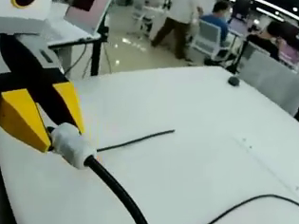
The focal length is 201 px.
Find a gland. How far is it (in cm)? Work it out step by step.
Pixel: (71, 145)
Edges: (61, 156), (82, 135)
Apparent size = √((82 - 61)² + (156 - 135)²) = 30 px
Real size ≈ 1.7 cm
Depth = focal length × real size / apparent size = 201 × 1.7 / 30 = 11.4 cm
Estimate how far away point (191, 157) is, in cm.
46.4
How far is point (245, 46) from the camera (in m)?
1.988
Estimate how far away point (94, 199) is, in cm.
33.0
